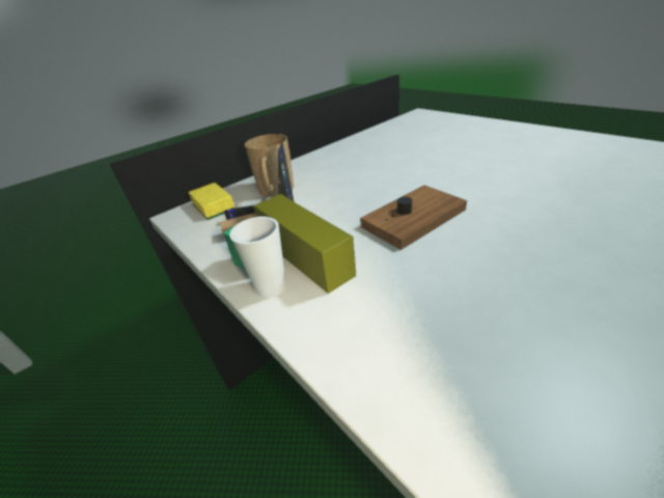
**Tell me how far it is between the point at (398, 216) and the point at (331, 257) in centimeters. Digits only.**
21.2

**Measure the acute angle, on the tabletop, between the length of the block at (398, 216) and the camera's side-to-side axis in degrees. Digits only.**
38

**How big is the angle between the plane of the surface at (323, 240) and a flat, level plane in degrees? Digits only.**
0

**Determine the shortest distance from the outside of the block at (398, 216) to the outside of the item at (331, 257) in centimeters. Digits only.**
10.2

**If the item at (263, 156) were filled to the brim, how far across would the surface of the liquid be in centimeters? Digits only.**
9.5

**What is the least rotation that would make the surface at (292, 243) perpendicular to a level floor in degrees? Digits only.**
0

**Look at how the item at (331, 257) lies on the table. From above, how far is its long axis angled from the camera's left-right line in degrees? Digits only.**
51

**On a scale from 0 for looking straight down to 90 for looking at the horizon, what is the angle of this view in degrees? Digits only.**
54

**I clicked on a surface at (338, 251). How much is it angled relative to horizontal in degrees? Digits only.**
89

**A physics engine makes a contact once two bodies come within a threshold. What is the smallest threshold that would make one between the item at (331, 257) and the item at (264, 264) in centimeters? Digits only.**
2.5

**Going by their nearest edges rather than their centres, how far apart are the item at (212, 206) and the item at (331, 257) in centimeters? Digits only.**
16.7

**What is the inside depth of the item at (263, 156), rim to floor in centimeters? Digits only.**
11.8

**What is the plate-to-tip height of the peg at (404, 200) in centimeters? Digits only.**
2.4

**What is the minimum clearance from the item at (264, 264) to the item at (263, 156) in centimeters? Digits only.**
25.4

